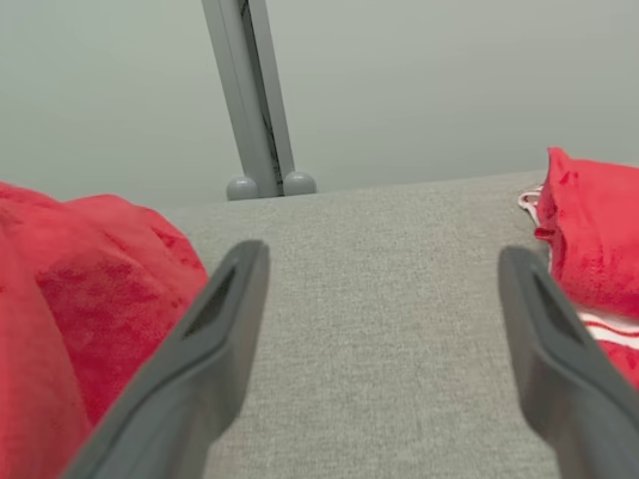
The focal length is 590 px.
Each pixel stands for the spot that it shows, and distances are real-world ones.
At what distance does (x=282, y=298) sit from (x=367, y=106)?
0.405m

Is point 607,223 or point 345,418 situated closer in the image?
point 345,418

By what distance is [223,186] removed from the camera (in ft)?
2.399

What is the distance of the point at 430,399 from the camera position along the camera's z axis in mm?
235

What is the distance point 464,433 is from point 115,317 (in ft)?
0.455

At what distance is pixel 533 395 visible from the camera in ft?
0.269

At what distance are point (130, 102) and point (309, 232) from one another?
40.2 centimetres

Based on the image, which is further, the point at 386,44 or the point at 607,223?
the point at 386,44

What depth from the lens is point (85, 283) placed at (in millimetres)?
215

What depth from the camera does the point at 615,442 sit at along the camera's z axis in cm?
6.6

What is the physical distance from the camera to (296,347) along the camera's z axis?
0.273 meters

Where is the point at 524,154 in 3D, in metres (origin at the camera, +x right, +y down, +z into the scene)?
(0.246, -0.103, 0.673)

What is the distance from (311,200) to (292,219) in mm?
41

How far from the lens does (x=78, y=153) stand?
0.720 m

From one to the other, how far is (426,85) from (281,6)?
6.98 inches

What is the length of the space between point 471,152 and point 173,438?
0.651 m

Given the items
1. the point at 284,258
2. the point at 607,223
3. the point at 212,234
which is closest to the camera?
the point at 607,223

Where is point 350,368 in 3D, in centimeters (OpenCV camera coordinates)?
(1.4, 5.6, 25.6)

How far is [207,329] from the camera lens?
86mm

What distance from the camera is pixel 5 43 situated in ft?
2.151

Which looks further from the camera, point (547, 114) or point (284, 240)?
point (547, 114)

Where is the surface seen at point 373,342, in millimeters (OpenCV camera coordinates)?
(25, 47, 268)

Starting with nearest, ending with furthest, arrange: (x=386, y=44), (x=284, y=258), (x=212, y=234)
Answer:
(x=284, y=258) < (x=212, y=234) < (x=386, y=44)
